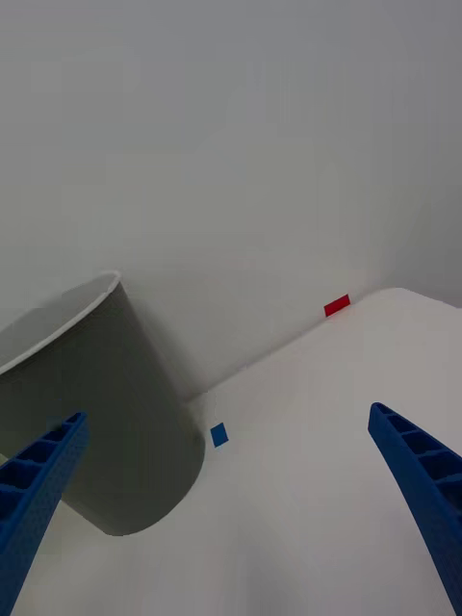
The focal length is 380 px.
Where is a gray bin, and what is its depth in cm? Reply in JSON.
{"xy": [141, 452], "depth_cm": 36.7}
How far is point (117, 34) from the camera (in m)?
0.390
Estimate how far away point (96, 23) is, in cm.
38.3
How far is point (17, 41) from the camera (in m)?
0.371
